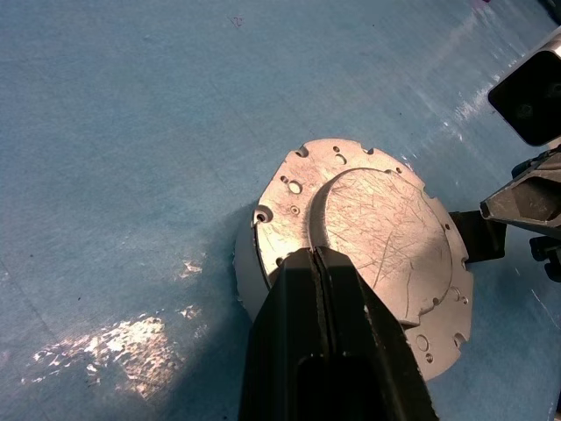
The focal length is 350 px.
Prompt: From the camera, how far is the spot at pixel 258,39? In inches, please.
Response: Somewhere near 8.3 inches.

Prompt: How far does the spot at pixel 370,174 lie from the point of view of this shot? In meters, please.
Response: 0.128 meters from the camera.

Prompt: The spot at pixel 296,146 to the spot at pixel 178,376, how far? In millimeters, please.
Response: 122 millimeters or so.

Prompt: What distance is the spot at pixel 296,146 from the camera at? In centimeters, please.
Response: Somewhere near 18.3 centimeters.

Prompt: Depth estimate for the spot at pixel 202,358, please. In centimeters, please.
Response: I'd say 11.6 centimeters.

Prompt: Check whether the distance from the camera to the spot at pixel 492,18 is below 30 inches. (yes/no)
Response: yes

